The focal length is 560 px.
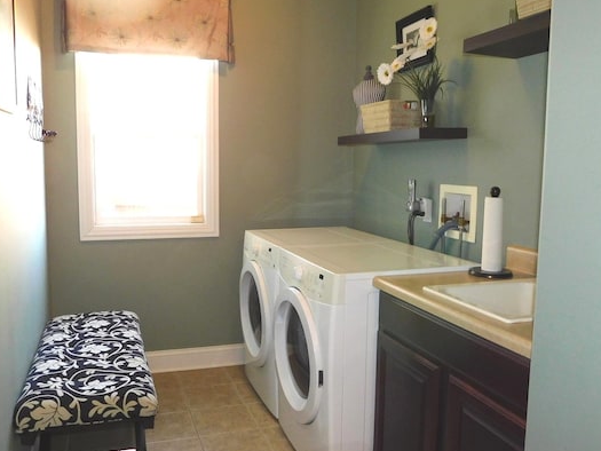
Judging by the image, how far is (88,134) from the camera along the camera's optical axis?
3.10 meters

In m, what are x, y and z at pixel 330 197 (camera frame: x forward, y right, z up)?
(3.61, 0.19, 0.18)

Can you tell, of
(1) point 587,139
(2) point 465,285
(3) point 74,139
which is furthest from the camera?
(3) point 74,139

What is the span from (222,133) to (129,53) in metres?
0.68

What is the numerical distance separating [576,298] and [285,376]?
1.65 m

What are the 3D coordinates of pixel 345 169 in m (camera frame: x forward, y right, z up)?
(3.62, 0.29, 0.36)

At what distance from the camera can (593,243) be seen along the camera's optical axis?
3.35ft

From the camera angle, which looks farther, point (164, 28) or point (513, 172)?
point (164, 28)

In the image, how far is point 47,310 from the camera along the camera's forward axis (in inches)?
117

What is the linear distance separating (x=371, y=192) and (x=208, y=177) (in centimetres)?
98

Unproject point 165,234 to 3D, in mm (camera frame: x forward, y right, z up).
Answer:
(3310, -804, -51)

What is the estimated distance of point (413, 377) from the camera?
178 centimetres

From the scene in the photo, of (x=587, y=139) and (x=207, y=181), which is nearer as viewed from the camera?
(x=587, y=139)

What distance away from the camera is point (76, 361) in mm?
2158

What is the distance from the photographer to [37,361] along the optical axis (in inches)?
85.0

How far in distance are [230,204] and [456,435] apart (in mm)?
2152

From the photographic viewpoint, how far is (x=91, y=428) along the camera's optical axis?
189cm

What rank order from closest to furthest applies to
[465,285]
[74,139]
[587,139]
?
[587,139] < [465,285] < [74,139]

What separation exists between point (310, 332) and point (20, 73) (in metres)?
1.51

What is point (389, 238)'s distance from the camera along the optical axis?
10.2 ft

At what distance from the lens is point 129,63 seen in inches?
125

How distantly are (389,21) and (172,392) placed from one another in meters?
2.39

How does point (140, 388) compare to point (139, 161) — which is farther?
point (139, 161)
